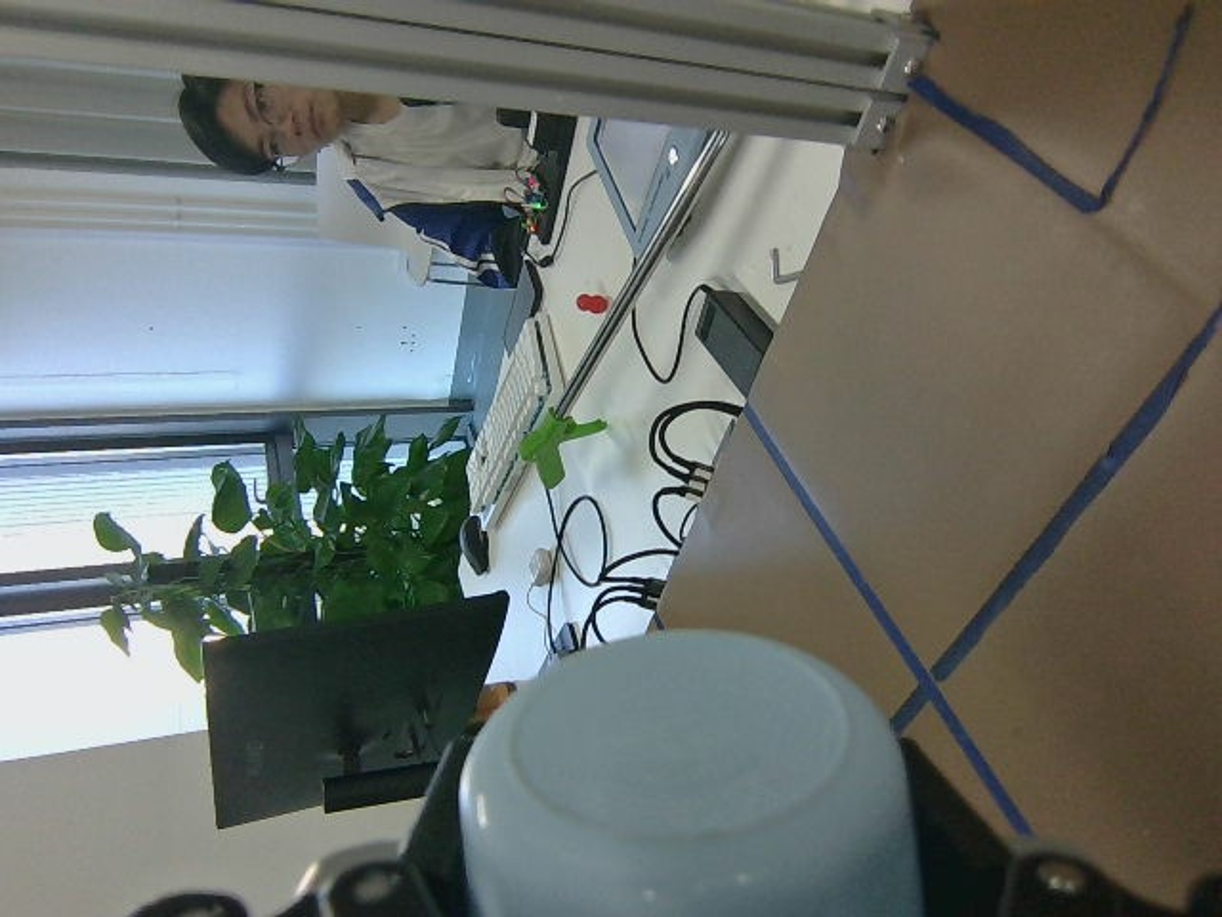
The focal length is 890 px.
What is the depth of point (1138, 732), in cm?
38.1
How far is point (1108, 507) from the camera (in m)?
0.39
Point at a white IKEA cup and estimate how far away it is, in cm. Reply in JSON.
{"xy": [680, 772], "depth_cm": 11.0}
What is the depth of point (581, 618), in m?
1.16
